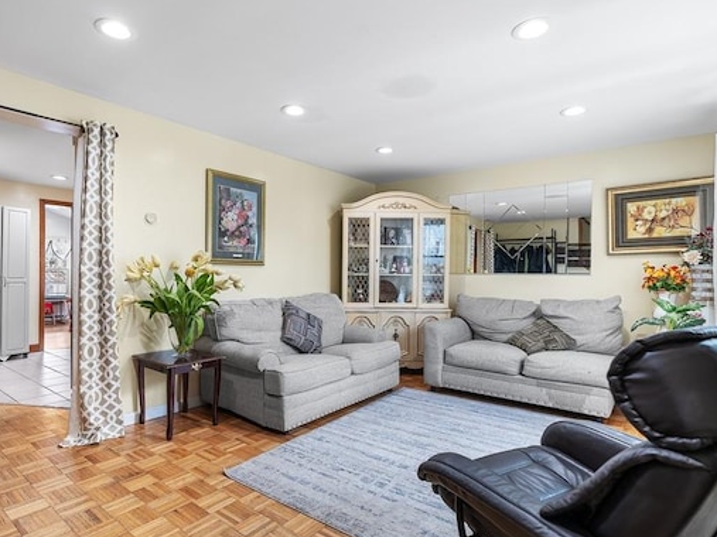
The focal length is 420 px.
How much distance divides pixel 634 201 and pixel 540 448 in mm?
3110

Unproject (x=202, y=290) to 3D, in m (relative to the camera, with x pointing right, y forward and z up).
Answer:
(-1.16, 3.03, -0.16)

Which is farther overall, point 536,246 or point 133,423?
point 536,246

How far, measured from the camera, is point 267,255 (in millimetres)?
4148

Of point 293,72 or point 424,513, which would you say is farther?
point 293,72

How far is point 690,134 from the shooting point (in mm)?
3787

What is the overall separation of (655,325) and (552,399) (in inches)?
44.3

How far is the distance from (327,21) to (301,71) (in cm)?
52

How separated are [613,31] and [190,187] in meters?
2.93

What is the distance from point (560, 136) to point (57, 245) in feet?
31.6

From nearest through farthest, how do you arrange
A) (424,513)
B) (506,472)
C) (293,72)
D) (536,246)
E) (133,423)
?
1. (506,472)
2. (424,513)
3. (293,72)
4. (133,423)
5. (536,246)

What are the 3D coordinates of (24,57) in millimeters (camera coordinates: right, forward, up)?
(-1855, 2214, 1173)

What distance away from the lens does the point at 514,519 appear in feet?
3.57

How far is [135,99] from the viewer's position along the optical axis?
111 inches

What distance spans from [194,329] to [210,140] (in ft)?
5.47

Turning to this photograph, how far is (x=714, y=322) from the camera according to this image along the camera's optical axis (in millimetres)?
3226

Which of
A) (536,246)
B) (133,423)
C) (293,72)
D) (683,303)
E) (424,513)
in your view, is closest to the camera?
(424,513)

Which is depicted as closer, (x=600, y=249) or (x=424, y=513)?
(x=424, y=513)

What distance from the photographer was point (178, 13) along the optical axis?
6.20 ft

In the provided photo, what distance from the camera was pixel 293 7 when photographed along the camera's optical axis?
1876 millimetres

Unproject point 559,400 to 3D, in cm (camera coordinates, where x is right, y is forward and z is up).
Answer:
(157, 345, -105)

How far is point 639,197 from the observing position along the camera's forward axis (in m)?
4.00

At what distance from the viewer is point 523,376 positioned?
3.61 meters
